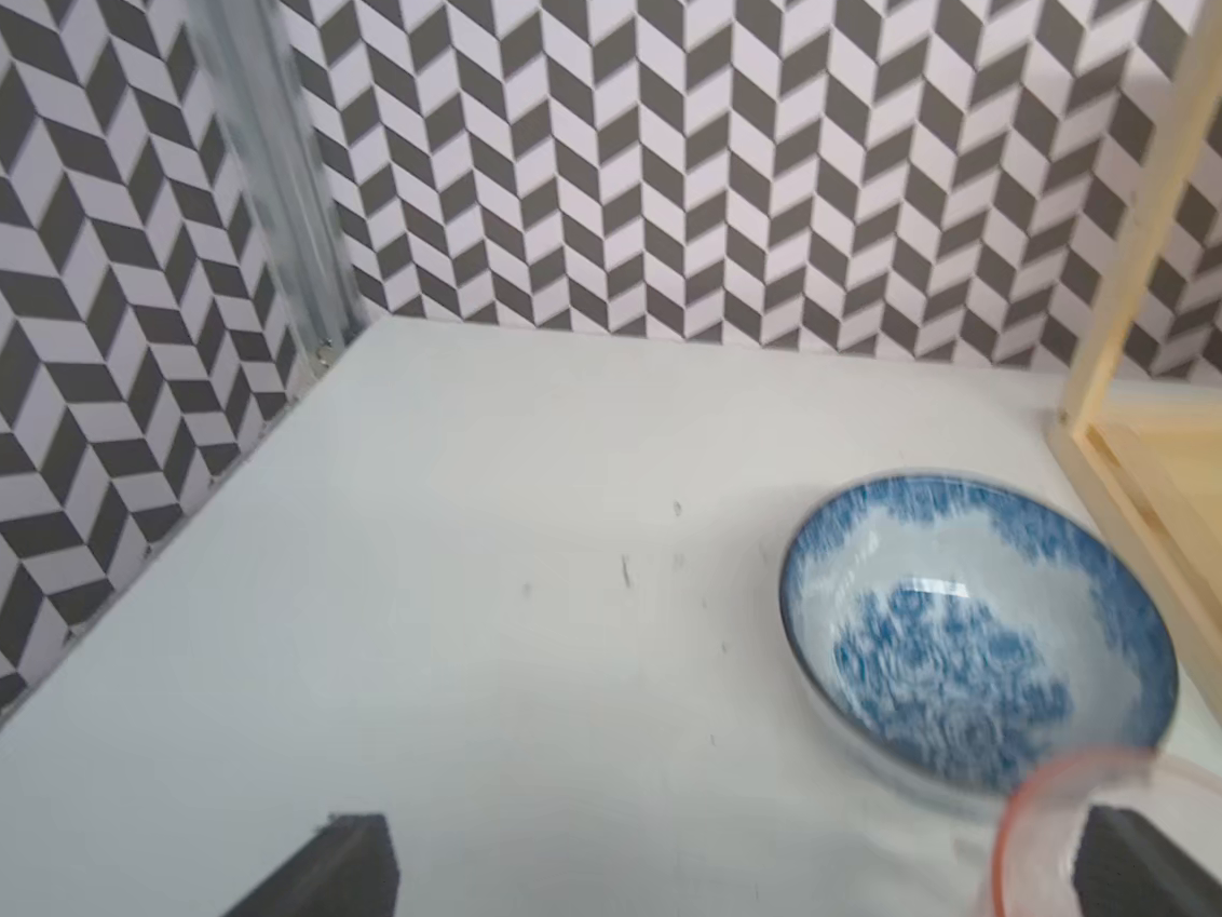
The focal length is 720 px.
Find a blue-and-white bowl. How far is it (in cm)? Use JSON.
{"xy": [979, 639], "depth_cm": 26.5}
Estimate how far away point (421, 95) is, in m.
0.42
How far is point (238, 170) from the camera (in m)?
0.42
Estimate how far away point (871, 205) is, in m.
0.43
